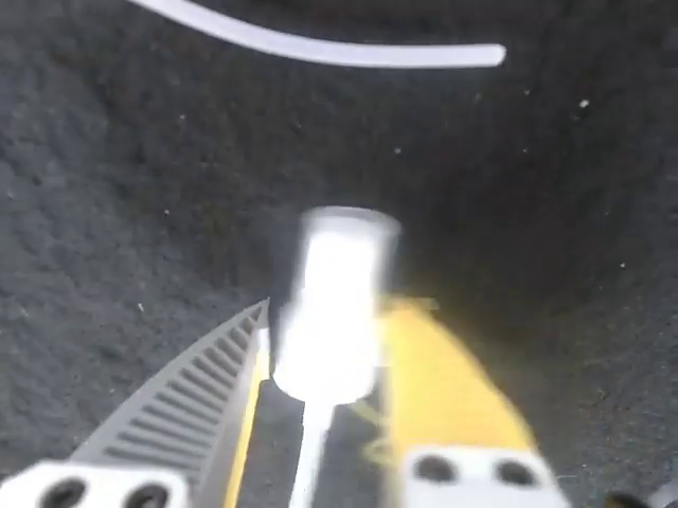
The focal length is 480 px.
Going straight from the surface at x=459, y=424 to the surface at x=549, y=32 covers 7.9 centimeters.
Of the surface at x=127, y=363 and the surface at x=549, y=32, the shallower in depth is the surface at x=549, y=32.
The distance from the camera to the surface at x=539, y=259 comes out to 12.4 centimeters.
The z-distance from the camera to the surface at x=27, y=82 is 10.1 centimeters.
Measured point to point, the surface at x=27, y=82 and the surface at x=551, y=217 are 12.2 centimeters apart.
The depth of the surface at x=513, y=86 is 10.3 centimeters.
